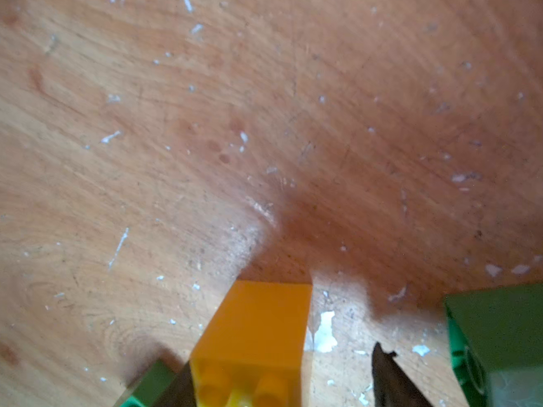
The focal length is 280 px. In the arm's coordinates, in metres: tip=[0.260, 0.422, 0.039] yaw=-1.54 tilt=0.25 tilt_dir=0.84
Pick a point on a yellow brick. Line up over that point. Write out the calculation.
Yellow brick: at (250, 382)
Spot straight below the gripper: (292, 371)
Gap right in the picture ~ -0.008 m
Gap up in the picture ~ 0.013 m, after correcting for the viewing angle (in raw pixels, the point is below the landing spot)
Picture right, in the arm's axes = (cos(yaw), sin(yaw)) = (cos(-1.54), sin(-1.54)) = (0.031, -1.000)
Picture up, in the arm's axes = (-sin(yaw), cos(yaw)) = (1.000, 0.031)
Move = gap right * picture right + gap up * picture up = -0.008 * (0.031, -1.000) + 0.013 * (1.000, 0.031) = (0.013, 0.008) m
Goal = tip + move = (0.260, 0.422) + (0.013, 0.008) = (0.273, 0.430) m
Distance to move = sqrt(0.013**2 + 0.008**2) = 0.015 m
Lined up before moving (within 0.02 m)? 0.015 < 0.02, so yes
